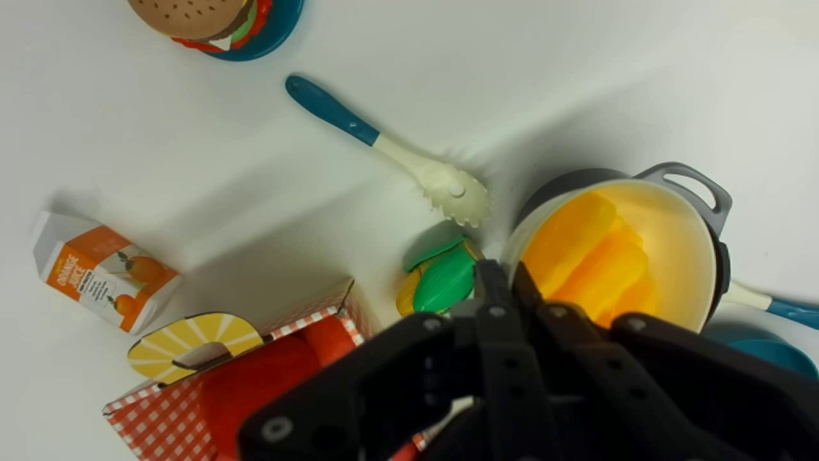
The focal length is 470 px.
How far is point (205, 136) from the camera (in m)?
0.343
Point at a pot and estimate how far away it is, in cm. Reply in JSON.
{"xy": [678, 225], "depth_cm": 18.5}
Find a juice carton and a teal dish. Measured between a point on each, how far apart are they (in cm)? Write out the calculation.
Juice carton: at (95, 266), depth: about 33.3 cm
Teal dish: at (260, 47), depth: about 30.9 cm
Offset across the image: about 19.2 cm
Depth offset = 33.3 - 30.9 = 2.4 cm
Total distance = sqrt(offset across the image^2 + depth offset^2) = sqrt(19.2^2 + 2.4^2) = 19.3 cm
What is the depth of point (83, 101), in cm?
33.6
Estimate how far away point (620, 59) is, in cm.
31.5
